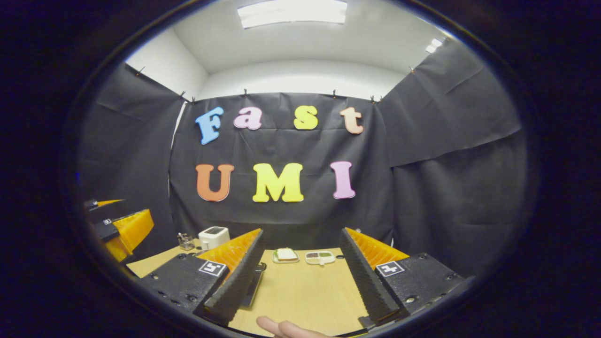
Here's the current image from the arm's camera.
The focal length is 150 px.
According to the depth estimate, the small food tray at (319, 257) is 28.8 inches from the camera.
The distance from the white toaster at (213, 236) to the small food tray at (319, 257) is 23.3 inches.
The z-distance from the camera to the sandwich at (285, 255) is 28.7 inches.
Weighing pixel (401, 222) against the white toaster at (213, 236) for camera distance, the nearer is the white toaster at (213, 236).
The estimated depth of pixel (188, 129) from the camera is 35.9 inches.
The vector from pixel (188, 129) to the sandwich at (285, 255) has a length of 48.8 inches.
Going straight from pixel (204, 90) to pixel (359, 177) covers 78.4 inches.
